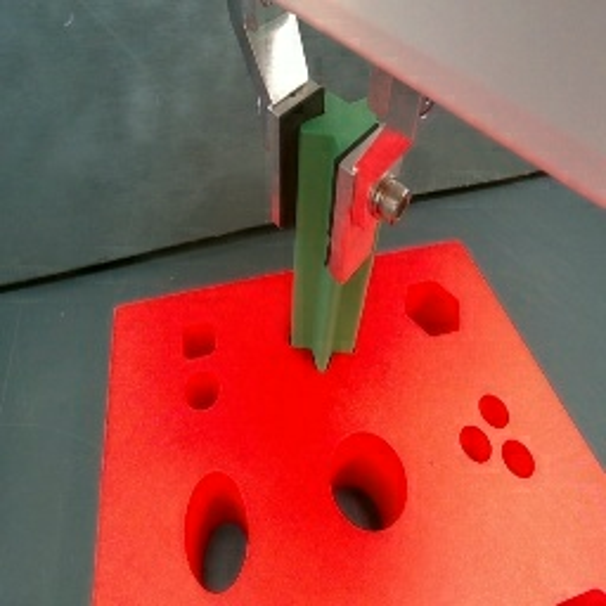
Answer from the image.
is the red block at (450, 533) further away than 2.6 inches from cam
Return JSON. Answer: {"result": true}
Roughly how far is the red block at (450, 533) from the surface at (434, 588) in the actual scene in inches? Return JSON. Answer: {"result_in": 0.8}
Pick the nearer of the surface at (211, 235) and the surface at (474, 91). Return JSON. Answer: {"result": "surface at (474, 91)"}
